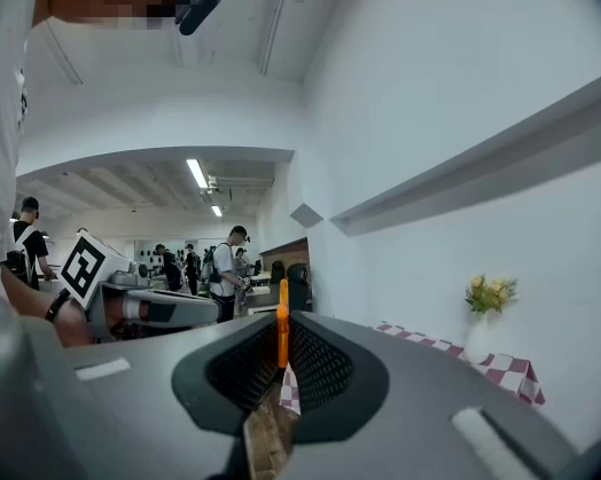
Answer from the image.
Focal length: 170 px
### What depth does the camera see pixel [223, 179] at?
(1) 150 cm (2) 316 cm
(2) 316 cm

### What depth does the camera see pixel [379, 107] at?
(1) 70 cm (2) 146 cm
(1) 70 cm

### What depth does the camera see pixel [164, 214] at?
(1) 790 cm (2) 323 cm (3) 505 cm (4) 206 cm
(3) 505 cm

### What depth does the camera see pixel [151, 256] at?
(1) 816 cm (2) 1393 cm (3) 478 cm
(3) 478 cm

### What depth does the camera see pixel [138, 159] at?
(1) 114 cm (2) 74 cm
(1) 114 cm

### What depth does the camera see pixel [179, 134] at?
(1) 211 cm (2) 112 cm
(2) 112 cm

